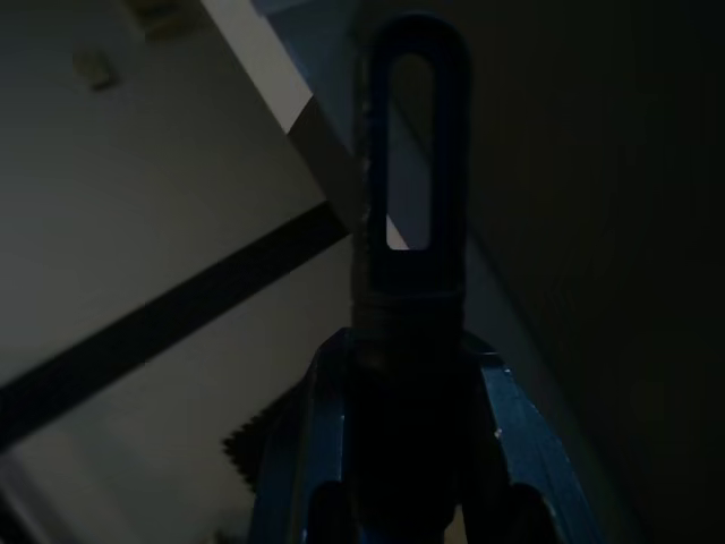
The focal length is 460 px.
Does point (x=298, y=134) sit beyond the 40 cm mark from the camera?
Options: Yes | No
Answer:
Yes
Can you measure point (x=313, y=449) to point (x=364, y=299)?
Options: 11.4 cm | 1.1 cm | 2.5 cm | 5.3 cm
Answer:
2.5 cm
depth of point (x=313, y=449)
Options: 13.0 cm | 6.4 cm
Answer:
6.4 cm
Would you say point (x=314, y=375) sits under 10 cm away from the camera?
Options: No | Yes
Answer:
Yes
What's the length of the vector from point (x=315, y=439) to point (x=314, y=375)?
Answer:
1.2 cm
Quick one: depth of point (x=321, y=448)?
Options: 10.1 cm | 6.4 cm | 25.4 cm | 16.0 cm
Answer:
6.4 cm
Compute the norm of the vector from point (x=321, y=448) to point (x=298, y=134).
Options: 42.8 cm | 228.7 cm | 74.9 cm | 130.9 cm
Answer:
74.9 cm
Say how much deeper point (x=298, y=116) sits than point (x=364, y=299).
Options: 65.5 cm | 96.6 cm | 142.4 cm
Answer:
65.5 cm
